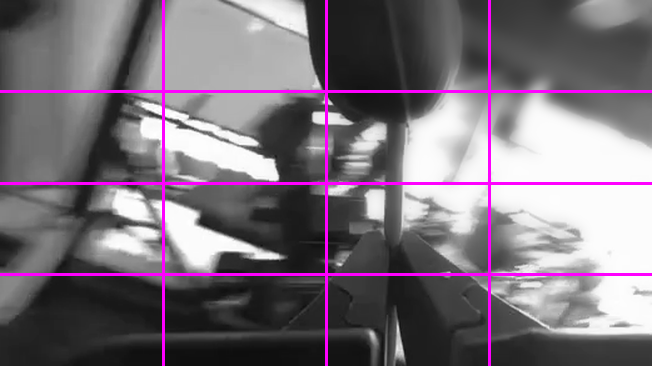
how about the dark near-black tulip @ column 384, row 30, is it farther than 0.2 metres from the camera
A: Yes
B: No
B
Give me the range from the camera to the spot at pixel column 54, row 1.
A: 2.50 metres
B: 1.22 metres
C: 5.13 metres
A
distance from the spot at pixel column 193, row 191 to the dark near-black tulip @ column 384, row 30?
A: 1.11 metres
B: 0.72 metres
A
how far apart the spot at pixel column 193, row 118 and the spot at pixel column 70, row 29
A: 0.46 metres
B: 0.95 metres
B
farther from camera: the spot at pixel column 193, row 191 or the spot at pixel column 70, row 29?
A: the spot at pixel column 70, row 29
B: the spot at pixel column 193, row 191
A
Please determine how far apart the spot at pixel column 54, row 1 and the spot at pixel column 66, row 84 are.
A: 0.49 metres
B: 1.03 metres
A
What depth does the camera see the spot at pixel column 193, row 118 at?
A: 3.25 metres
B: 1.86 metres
A
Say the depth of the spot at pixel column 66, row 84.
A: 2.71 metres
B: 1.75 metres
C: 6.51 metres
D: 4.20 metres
A
